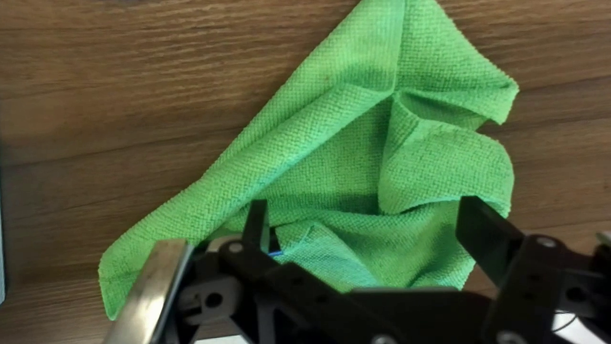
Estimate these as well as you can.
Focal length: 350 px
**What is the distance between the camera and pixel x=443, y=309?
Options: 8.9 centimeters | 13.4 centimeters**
8.9 centimeters

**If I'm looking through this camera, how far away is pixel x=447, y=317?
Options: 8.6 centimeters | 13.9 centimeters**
8.6 centimeters

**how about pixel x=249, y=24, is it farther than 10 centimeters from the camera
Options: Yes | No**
Yes

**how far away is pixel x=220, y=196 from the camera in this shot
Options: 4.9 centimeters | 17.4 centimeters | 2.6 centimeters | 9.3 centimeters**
17.4 centimeters

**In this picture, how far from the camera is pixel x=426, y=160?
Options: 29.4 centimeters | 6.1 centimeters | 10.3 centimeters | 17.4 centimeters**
17.4 centimeters

